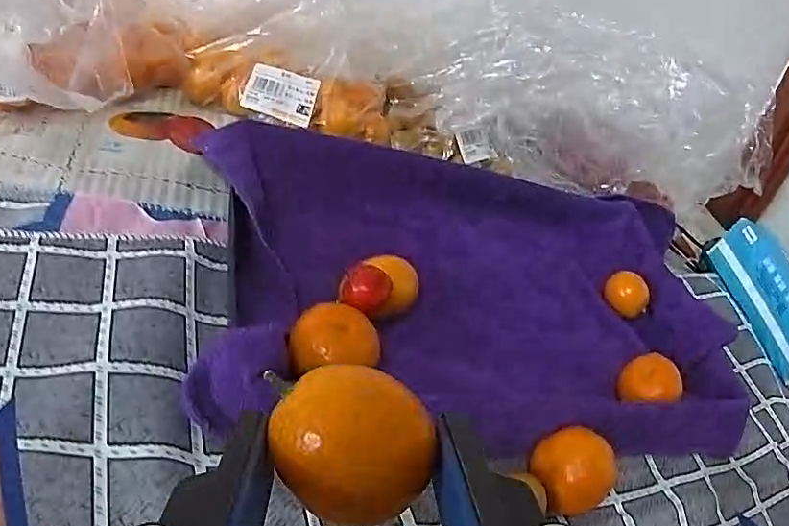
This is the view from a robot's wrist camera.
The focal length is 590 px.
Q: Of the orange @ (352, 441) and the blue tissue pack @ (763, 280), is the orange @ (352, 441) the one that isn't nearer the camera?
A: No
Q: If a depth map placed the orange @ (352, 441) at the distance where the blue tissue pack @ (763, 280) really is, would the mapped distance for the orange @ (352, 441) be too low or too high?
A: Too high
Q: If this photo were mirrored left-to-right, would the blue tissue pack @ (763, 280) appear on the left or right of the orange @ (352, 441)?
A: Left
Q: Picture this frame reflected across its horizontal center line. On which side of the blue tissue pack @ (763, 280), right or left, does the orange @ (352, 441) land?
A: Left
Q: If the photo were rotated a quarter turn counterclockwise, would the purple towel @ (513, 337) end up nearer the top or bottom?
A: Top
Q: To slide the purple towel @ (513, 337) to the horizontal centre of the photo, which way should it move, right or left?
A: Left
